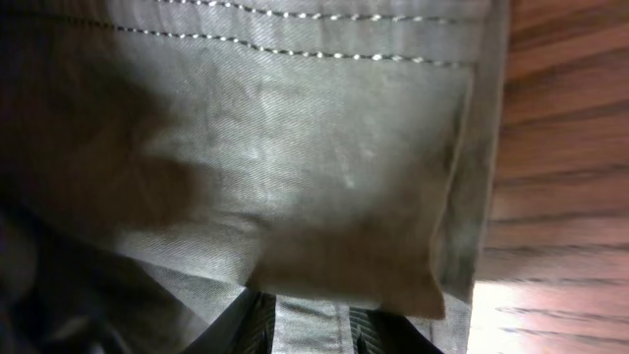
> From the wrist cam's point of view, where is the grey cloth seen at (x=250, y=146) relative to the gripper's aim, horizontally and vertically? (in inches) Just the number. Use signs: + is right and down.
-0.8, -1.5
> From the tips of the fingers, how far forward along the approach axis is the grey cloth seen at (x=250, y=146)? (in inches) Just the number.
0.9
